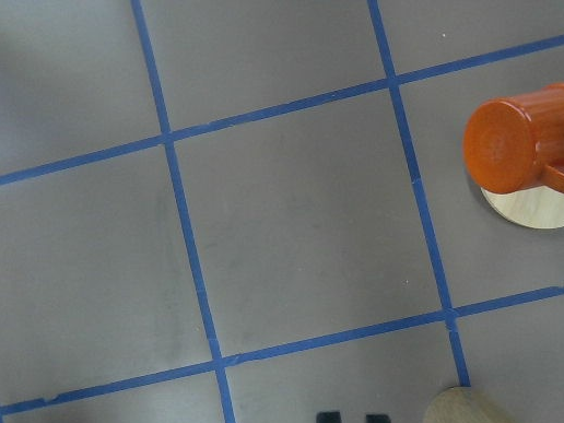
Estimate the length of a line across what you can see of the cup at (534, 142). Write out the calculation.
Real size ≈ 6.6 cm
Edges: (534, 186), (536, 91)
Apparent size = sqrt((536 - 534)^2 + (186 - 91)^2) = 95 px
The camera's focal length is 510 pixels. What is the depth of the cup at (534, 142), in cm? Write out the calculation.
Distance = focal length * real size / apparent size = 510 * 6.6 / 95 = 35.4 cm
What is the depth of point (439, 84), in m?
0.502
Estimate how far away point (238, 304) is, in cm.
51.5
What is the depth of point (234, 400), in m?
0.515
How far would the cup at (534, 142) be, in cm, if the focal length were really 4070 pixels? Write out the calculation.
Distance = focal length * real size / apparent size = 4070 * 6.6 / 95 = 282.8 cm
